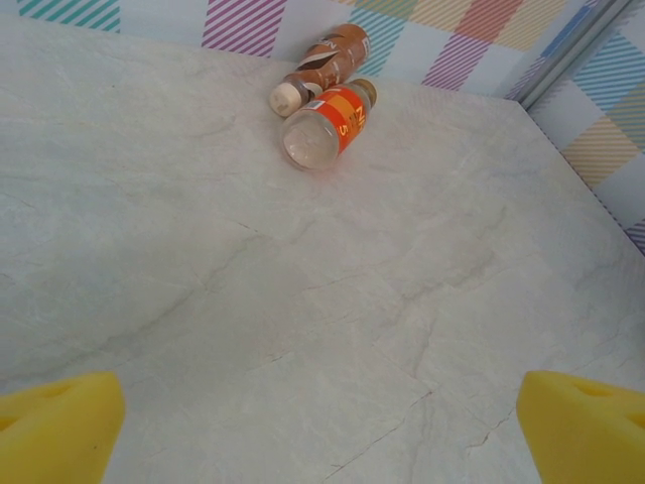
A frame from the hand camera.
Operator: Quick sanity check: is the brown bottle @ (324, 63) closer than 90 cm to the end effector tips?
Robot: yes
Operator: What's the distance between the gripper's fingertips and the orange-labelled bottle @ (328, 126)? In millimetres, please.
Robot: 296
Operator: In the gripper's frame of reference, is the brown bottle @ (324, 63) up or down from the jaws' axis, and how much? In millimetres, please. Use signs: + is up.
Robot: 60
